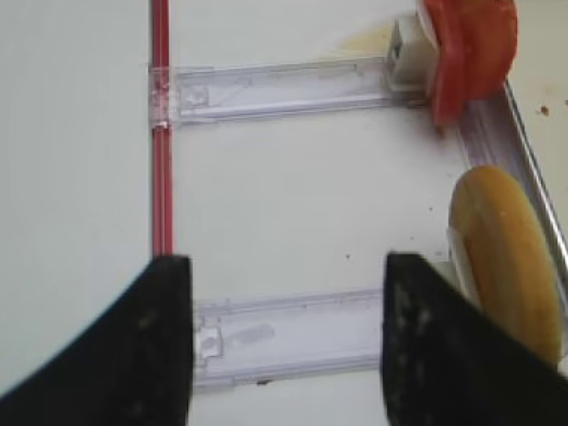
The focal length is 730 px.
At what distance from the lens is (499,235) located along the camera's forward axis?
0.269 meters

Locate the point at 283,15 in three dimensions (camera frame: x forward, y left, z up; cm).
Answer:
(43.4, 0.0, 11.9)

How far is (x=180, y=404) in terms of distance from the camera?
113 millimetres

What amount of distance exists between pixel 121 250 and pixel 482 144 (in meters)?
0.195

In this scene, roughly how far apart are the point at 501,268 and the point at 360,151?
5.30 inches

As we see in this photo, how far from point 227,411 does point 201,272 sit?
6.6cm

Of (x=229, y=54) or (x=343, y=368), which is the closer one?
(x=343, y=368)

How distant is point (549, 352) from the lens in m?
0.255

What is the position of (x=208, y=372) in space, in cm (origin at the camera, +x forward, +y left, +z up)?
(33.4, 3.3, -7.0)

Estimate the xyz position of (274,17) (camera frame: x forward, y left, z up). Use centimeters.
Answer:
(43.3, 0.6, 11.8)

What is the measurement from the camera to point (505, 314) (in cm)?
26.9

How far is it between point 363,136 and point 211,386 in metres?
0.151

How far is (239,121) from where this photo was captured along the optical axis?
39.7cm

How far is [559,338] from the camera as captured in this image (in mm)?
256

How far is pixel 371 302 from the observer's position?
1.144ft

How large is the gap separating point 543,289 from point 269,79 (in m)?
0.210

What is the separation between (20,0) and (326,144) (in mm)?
213

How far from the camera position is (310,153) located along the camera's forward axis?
0.387 metres

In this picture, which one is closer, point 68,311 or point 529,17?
point 68,311

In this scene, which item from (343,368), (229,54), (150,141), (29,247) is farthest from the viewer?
(229,54)

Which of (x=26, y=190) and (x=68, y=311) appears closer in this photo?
(x=68, y=311)

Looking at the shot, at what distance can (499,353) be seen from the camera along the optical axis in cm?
8.7

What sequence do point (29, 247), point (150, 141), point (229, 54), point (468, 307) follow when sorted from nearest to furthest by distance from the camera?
point (468, 307)
point (29, 247)
point (150, 141)
point (229, 54)
